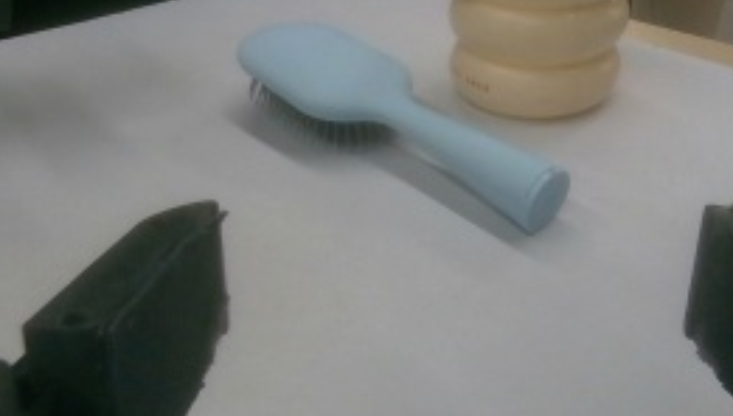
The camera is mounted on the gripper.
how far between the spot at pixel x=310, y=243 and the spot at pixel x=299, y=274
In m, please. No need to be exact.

approximately 0.02 m

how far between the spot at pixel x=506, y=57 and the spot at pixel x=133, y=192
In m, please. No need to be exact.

approximately 0.21 m

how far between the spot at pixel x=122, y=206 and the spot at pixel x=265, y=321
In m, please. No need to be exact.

approximately 0.12 m

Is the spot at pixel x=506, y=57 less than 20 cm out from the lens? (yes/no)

no

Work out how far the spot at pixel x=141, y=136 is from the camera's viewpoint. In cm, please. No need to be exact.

approximately 37 cm

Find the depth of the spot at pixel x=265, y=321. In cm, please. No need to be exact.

approximately 24 cm

